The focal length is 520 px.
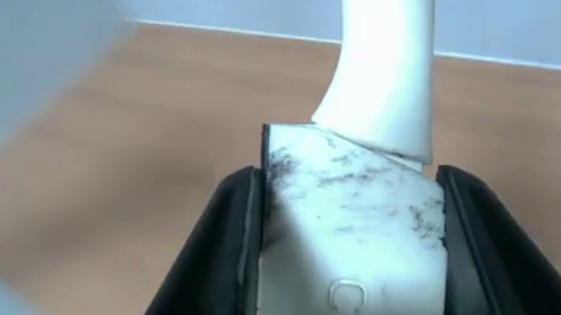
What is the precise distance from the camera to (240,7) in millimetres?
994

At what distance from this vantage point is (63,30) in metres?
1.068

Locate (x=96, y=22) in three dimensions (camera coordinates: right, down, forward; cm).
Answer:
(-37.9, -27.8, 111.3)

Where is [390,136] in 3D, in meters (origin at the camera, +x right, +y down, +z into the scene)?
(0.029, -0.006, 0.136)

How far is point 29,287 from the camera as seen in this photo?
2.462ft

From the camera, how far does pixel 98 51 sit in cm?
112.7

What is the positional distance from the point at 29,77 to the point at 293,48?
523mm

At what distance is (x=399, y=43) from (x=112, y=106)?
3.281 feet

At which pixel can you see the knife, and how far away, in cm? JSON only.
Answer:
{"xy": [353, 306], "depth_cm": 12.6}

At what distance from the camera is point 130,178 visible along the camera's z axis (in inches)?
33.56

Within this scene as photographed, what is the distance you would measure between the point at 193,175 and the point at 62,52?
482 mm

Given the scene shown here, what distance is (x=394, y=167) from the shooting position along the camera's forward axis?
0.443 feet

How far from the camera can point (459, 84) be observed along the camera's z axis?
2.332 feet

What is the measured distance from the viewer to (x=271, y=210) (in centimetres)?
13.4

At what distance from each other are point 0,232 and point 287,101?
53.7 cm

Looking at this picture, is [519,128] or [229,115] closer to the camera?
[519,128]

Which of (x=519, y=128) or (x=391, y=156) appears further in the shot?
(x=519, y=128)

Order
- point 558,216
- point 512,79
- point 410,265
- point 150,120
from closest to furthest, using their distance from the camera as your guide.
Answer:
point 410,265
point 558,216
point 512,79
point 150,120
